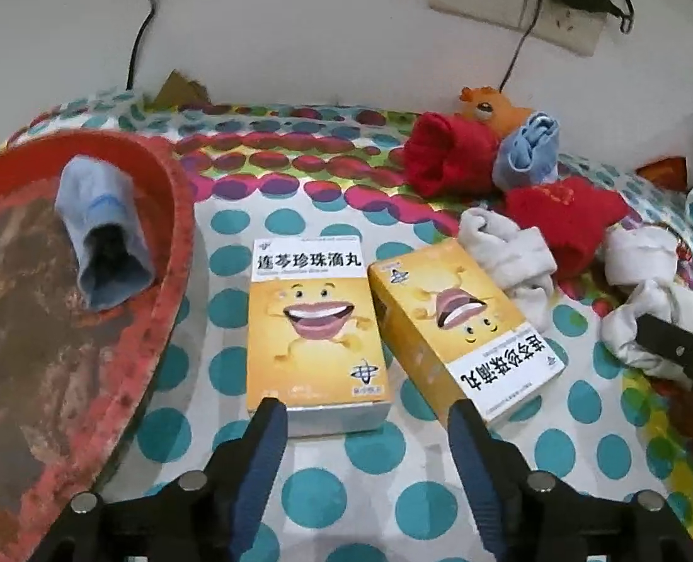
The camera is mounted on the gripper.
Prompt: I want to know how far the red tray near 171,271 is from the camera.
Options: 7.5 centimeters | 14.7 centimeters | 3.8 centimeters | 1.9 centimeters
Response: 14.7 centimeters

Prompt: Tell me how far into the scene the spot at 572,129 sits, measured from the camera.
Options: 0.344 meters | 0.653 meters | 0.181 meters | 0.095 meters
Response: 0.344 meters

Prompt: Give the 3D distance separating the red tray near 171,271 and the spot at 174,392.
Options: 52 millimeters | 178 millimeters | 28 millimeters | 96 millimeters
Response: 52 millimeters

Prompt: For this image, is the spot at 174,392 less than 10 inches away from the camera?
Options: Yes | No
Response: Yes

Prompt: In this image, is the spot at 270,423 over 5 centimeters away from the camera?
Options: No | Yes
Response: Yes

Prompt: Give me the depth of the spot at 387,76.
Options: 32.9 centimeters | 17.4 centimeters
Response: 32.9 centimeters

